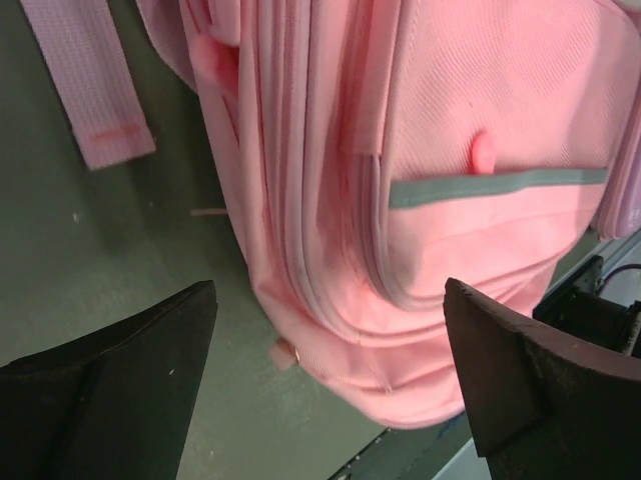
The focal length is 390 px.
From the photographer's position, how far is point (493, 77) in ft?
0.515

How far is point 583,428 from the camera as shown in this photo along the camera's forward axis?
6.6cm

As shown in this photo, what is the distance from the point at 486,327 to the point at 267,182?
81 mm

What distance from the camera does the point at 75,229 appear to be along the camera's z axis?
152 mm

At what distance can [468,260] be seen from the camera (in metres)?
0.180

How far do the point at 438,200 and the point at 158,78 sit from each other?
120 mm

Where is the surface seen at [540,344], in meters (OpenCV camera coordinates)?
(0.046, 0.023, 0.084)

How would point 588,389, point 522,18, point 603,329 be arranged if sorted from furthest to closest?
point 603,329 → point 522,18 → point 588,389

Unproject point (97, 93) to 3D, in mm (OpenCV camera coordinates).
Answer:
(-84, -54, 142)

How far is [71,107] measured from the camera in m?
0.139

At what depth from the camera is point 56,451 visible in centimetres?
6.7

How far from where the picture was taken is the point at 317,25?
0.348ft

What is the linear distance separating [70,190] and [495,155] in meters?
0.175

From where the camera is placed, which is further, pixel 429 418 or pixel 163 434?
pixel 429 418

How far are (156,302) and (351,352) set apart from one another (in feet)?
0.302

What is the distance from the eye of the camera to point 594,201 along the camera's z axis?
25.7 centimetres

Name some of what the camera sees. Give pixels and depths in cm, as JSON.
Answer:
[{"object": "pink strap", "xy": [89, 80], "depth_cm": 13.9}]

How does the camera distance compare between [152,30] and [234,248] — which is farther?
[234,248]
